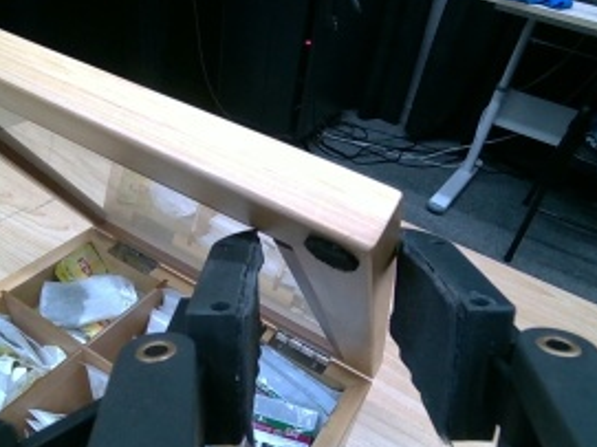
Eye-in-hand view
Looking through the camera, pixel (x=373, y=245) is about 0.08m away.
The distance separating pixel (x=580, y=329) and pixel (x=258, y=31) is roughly 1.51m.
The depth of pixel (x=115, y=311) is 0.30m.
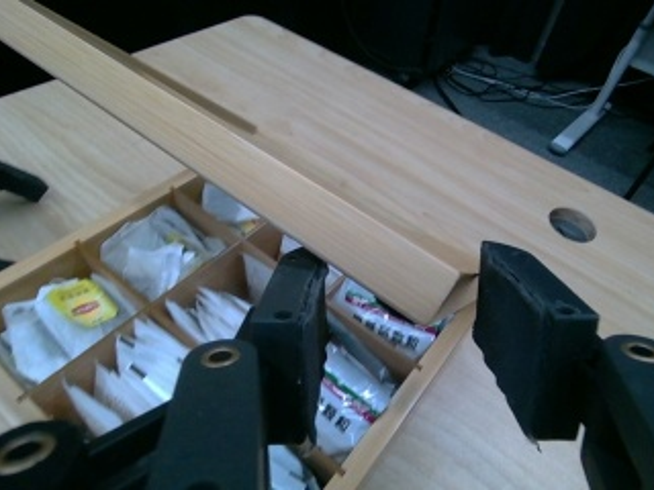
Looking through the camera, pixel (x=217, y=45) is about 0.61m away.
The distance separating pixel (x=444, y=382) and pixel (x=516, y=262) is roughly 0.26m.
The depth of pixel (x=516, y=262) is 0.09m.
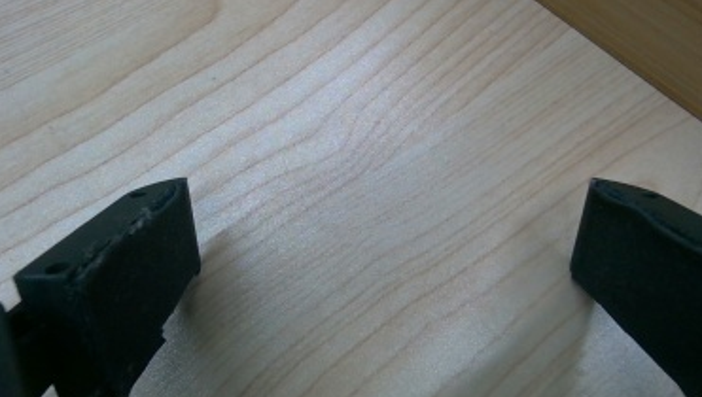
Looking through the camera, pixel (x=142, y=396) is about 0.08m away.
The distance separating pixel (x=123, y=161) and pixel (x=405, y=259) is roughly 0.08m.
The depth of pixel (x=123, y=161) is 0.11m.
